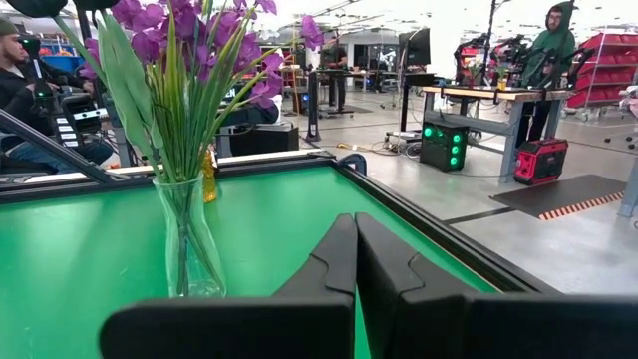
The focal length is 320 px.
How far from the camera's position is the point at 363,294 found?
88mm

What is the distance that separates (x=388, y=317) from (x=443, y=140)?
357.9 centimetres

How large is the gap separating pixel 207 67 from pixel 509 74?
3600 mm

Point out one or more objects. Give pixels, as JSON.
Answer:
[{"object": "clear vase", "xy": [190, 244]}]

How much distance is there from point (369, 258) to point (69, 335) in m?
0.36

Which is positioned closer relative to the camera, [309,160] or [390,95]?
[309,160]

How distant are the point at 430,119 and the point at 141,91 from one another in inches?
145.54

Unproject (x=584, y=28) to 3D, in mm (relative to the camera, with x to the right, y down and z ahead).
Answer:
(4497, -2490, 5387)

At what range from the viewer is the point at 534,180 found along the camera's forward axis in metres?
2.96

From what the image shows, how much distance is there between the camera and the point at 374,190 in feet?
2.04

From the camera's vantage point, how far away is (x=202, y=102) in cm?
29.9

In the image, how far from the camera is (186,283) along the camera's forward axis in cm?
33.2

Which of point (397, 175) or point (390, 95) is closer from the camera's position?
point (397, 175)

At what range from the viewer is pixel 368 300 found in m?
0.08

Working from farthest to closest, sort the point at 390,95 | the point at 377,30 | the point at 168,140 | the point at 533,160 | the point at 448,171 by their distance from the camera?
1. the point at 390,95
2. the point at 377,30
3. the point at 448,171
4. the point at 533,160
5. the point at 168,140

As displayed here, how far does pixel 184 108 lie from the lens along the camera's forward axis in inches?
11.47

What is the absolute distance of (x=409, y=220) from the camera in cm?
50.8

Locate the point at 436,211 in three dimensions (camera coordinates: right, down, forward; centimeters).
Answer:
(90.4, 26.6, 245.2)
